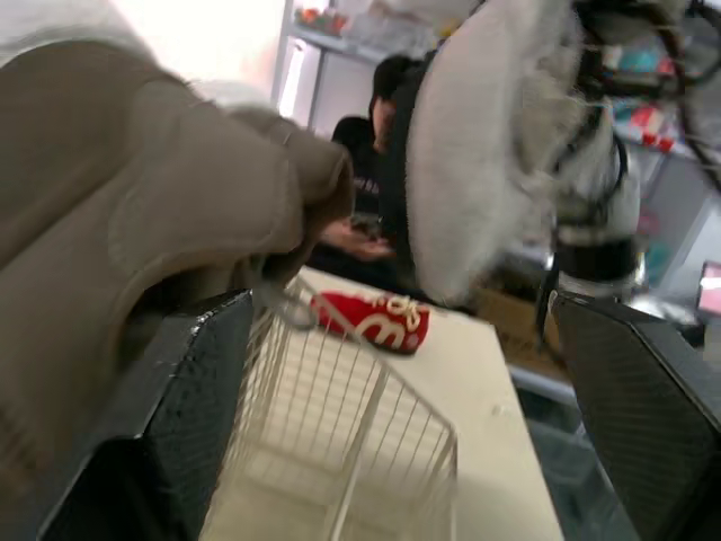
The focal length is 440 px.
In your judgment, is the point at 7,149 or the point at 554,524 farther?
the point at 554,524

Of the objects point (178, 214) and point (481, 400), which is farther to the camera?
point (481, 400)

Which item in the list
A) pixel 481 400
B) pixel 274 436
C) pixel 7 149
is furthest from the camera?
pixel 481 400

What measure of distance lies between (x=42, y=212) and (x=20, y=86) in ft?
0.103

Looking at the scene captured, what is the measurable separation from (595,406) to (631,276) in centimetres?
32.5

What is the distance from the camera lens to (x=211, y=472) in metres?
0.075

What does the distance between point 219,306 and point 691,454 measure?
76 mm

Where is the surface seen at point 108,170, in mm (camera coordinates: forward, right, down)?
(99, -57, -23)

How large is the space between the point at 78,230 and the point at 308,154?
10.2 cm

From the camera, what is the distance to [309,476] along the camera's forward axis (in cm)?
38.0

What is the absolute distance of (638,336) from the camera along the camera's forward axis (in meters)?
0.072

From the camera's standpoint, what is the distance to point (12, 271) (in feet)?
0.280

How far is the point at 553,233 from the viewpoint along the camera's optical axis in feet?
1.191

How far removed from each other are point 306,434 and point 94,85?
0.375 m

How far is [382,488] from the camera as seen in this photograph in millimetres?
390

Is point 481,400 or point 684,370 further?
point 481,400

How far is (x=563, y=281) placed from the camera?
1.245ft

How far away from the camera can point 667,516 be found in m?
0.065

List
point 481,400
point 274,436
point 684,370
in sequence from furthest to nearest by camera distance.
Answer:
point 481,400, point 274,436, point 684,370

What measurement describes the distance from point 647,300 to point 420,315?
0.294m

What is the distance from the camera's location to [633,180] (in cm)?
32.2

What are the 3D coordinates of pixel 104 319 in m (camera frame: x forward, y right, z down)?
(0.085, -0.050, 0.009)

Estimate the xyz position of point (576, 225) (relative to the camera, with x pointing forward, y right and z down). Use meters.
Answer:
(0.341, 0.164, -0.036)
